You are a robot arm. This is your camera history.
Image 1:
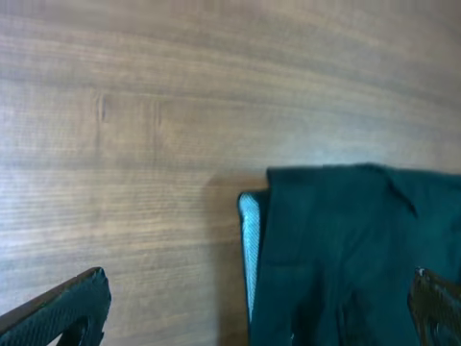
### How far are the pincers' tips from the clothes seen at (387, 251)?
22.1 centimeters.

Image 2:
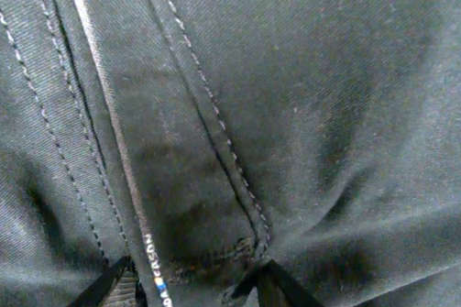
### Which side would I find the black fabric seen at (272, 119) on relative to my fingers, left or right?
Right.

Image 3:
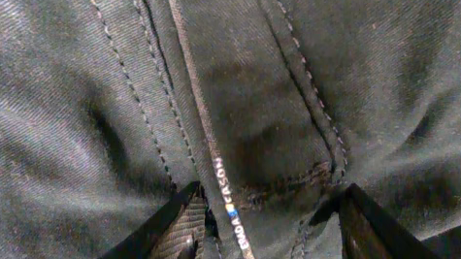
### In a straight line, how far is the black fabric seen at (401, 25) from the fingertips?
6.3 centimeters.

